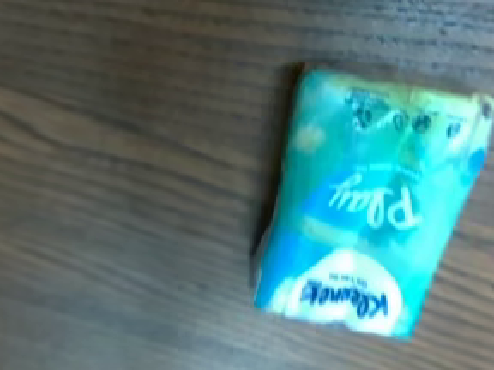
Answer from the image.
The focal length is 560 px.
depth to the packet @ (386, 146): 6 inches.
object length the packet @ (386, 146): 3 inches.
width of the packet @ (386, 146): 2 inches.
